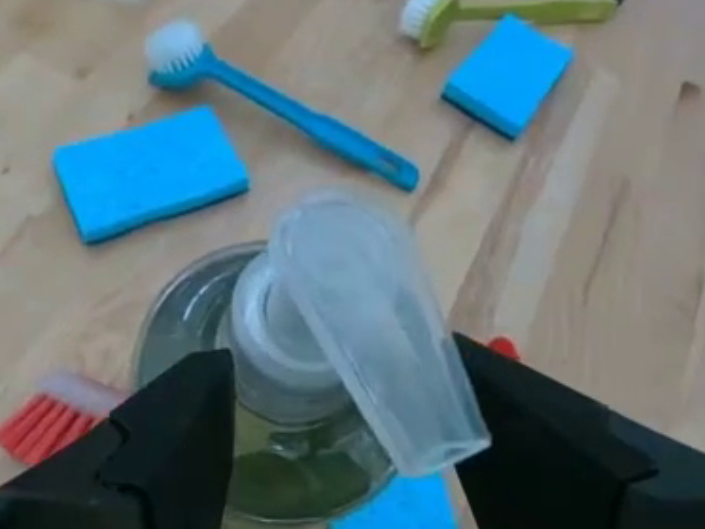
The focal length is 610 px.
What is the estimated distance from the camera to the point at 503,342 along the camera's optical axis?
14.08 inches

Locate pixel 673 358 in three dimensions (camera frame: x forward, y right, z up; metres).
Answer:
(0.389, 0.187, -0.055)

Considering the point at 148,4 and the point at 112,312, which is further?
the point at 148,4

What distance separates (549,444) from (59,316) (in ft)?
0.976

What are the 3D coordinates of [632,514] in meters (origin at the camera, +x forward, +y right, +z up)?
(0.061, 0.026, -0.023)

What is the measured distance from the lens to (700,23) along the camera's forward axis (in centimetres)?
57.1

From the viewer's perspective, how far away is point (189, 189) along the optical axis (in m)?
0.350

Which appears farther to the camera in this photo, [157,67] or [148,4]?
[148,4]

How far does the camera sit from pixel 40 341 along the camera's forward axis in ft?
0.992

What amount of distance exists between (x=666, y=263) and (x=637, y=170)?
0.249ft

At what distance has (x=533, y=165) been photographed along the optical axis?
441mm

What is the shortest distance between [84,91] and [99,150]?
2.63 inches

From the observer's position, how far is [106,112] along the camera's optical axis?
0.382 metres

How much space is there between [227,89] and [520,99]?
20.7 cm

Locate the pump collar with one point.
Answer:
[269, 329]

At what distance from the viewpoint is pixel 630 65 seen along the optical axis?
0.520 metres

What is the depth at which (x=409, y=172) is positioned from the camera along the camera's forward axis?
0.401 meters

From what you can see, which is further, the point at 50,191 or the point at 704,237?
the point at 704,237
